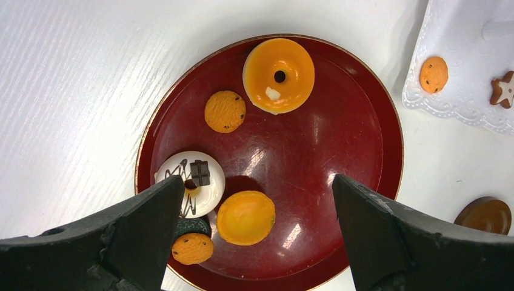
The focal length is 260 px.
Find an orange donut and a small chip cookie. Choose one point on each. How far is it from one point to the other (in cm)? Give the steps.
Orange donut: at (279, 66), depth ≈ 24.3 cm
Small chip cookie: at (225, 107), depth ≈ 26.2 cm
Gap across the image ≈ 6.3 cm
Depth gap = 26.2 - 24.3 = 1.9 cm
Straight-line distance = √(gap across the image² + depth gap²) = √(6.3² + 1.9²) = 6.6 cm
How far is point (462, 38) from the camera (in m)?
0.324
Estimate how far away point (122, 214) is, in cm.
8.7
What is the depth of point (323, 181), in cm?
32.1
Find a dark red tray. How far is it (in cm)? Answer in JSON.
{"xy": [282, 154], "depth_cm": 29.9}
